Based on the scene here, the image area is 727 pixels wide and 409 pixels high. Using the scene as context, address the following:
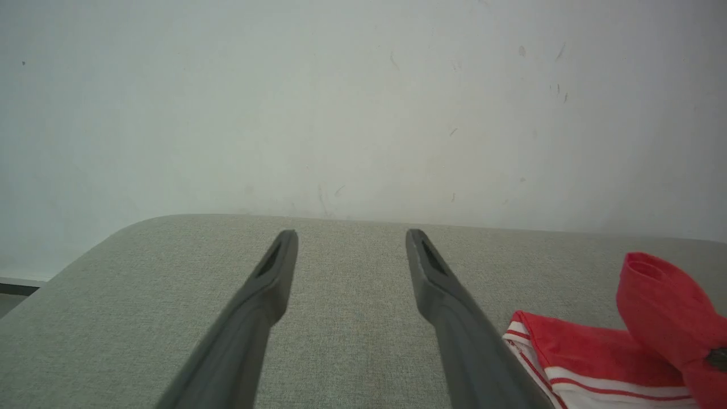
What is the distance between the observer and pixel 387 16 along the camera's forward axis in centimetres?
41.1

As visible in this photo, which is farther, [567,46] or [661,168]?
[661,168]

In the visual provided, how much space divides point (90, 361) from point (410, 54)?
1.668ft

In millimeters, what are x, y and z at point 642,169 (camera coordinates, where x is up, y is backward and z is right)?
(53, -506, 533)

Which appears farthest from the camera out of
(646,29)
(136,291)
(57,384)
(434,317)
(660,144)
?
(660,144)

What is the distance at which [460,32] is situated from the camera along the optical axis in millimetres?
418

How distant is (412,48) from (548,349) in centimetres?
41.6

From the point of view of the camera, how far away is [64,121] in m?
0.495

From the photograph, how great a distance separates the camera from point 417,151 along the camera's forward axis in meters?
0.505

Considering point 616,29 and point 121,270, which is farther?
point 616,29

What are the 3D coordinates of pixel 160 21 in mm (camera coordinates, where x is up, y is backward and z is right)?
(274, -420, -311)

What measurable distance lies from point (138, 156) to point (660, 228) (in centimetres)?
107.1

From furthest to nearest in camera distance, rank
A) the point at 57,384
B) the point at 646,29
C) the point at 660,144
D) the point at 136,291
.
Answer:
1. the point at 660,144
2. the point at 646,29
3. the point at 136,291
4. the point at 57,384

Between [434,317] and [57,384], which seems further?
[57,384]

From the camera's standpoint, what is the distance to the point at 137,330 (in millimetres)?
231

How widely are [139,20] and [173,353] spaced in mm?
492

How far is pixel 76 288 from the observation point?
0.284 m

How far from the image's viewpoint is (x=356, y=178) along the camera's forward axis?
53.3 centimetres

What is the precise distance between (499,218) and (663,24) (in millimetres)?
403

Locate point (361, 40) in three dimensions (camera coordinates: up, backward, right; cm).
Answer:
(24.2, -42.8, 0.1)

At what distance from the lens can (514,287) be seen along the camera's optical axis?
27.6 centimetres

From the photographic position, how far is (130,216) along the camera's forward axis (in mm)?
589

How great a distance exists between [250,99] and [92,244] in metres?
0.538
